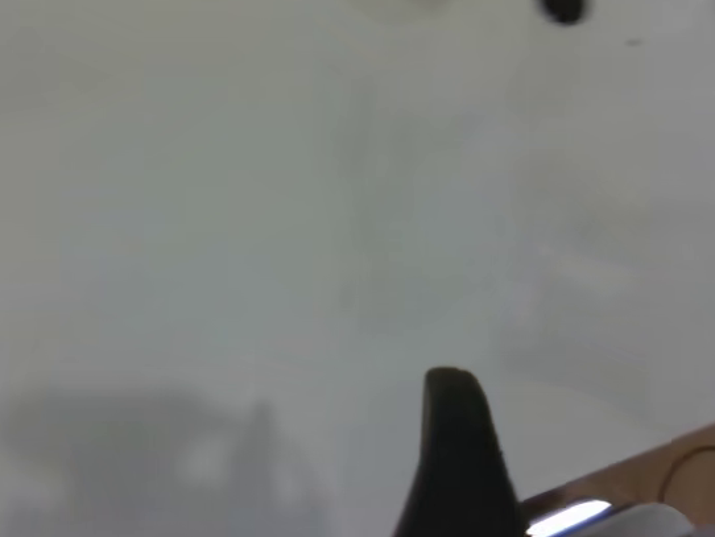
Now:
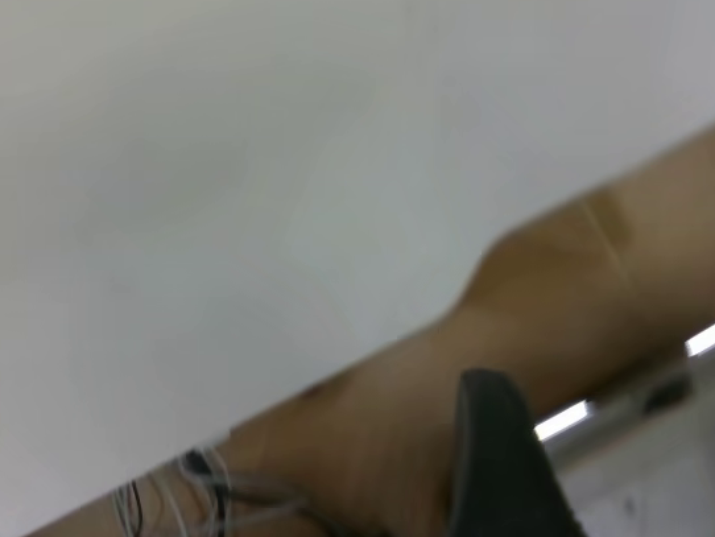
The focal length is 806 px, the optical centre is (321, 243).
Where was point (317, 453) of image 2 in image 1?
out of view
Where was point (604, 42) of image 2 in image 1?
[522, 367]
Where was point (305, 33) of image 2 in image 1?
[236, 303]
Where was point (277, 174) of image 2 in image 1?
[179, 452]
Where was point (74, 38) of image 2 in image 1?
out of view
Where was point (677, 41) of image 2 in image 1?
[586, 378]
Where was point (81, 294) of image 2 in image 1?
out of view
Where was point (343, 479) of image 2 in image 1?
out of view
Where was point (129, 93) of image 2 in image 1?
[35, 335]
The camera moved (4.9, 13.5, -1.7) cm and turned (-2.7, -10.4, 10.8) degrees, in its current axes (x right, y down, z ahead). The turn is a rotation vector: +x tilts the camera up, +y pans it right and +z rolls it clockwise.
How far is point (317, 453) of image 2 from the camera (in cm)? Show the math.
Match in image 1: out of view, so can't triangulate
Estimated depth ≈ 130.9 cm
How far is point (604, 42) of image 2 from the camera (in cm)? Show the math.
Match in image 1: (522, 367)
Lens distortion: small
With the camera's turn undone = (522, 367) rotated by (2.7, 10.4, -10.8) degrees = (702, 279)
Parallax in y = 279 - 42 = 237 px
Pixels from centre = 279 - 243 = 36 px
Depth = (focal length * move down - pixels from centre * move ahead) / parallax = (806 * 13.5 - 36 * (-1.7)) / 237 = (10881 - (-61.2)) / 237 = 10942.2 / 237 = 46.2 cm
